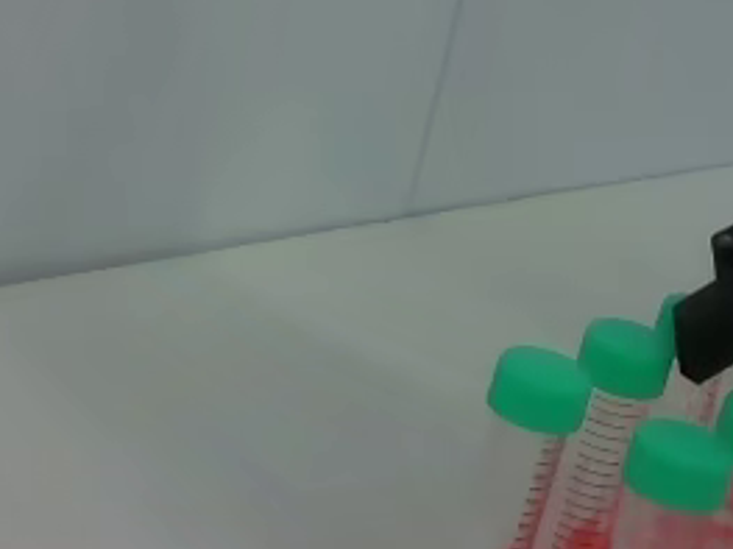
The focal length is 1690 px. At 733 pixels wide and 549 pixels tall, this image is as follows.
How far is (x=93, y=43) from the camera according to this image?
611mm

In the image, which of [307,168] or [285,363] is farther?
[307,168]

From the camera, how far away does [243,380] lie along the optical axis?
59.1 centimetres

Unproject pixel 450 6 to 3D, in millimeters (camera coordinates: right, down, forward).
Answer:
(37, -118, 748)

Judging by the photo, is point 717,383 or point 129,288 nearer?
point 717,383

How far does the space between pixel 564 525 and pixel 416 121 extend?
401mm

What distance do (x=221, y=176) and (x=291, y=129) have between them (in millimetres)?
39

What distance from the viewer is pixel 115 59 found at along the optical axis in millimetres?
623

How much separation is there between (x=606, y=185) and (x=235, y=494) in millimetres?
437

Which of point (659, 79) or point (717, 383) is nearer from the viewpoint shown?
point (717, 383)

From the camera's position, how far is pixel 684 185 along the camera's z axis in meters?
0.940

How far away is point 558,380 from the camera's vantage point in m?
0.352

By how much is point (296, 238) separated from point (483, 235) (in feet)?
0.332

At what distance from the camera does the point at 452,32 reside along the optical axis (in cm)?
75.8

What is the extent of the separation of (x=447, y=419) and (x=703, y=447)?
26.7 centimetres

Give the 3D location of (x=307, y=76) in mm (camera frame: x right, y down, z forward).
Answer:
(-24, -82, 702)

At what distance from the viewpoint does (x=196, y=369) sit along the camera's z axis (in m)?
0.591

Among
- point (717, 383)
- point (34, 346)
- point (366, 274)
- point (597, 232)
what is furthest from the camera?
point (597, 232)

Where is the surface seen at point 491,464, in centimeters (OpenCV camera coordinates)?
(2.6, 4.0, 36.2)

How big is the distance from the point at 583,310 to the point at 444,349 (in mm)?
97

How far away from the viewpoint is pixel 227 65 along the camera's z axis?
26.20 inches

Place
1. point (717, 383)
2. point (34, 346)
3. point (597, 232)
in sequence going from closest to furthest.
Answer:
point (717, 383)
point (34, 346)
point (597, 232)

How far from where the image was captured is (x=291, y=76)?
69.5 cm
